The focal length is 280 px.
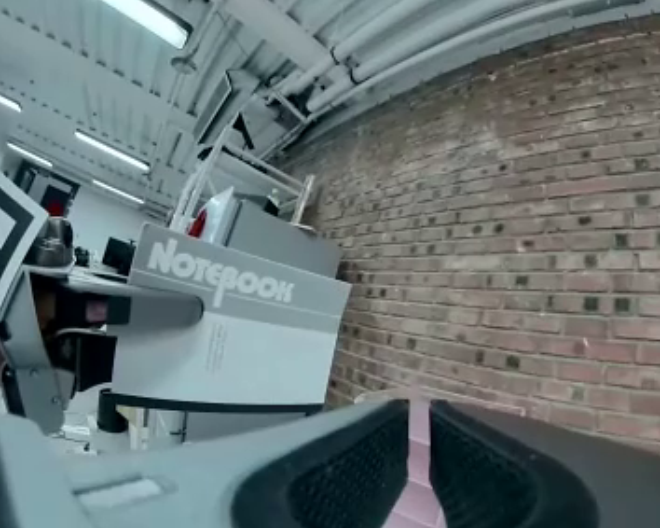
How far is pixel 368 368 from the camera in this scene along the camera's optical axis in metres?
1.054

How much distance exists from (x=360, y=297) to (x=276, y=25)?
1753mm

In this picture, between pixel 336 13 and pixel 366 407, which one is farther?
pixel 336 13

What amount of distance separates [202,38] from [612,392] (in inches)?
113.98

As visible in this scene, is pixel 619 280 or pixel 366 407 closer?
pixel 366 407

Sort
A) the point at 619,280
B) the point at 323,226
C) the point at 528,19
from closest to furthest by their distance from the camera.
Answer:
1. the point at 619,280
2. the point at 528,19
3. the point at 323,226

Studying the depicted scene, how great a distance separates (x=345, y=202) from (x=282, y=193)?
47.3 cm

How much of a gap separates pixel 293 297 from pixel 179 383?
0.120 meters

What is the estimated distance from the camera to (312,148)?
2.196 meters

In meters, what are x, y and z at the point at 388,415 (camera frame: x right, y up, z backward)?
(0.018, -0.054, -0.092)

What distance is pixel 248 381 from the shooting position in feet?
0.822

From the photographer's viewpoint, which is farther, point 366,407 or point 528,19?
point 528,19

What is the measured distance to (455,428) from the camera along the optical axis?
0.079 metres

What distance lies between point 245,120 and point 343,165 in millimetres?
1030

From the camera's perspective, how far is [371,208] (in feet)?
4.391

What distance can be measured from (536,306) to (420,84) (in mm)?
1382

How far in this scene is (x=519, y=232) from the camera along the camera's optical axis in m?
0.721

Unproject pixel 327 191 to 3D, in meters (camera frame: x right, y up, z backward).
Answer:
(-0.027, 0.446, -1.745)

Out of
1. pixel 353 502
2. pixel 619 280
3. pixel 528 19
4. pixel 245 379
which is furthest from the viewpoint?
pixel 528 19

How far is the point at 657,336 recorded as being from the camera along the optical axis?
0.351m

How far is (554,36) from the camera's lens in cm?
76.8

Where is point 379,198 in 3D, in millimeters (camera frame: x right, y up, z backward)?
(226, 313, -1318)

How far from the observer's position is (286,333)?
0.265 metres
